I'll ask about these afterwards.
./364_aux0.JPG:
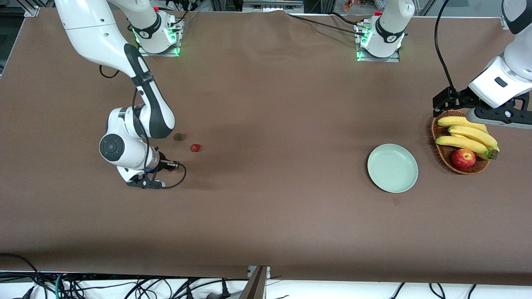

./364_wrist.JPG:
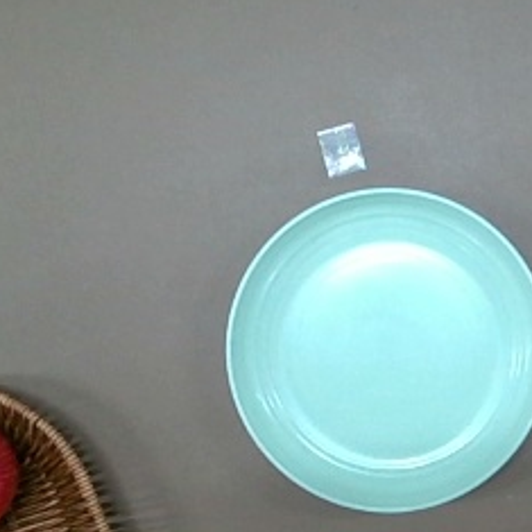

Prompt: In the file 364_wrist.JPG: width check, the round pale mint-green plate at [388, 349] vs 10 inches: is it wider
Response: no

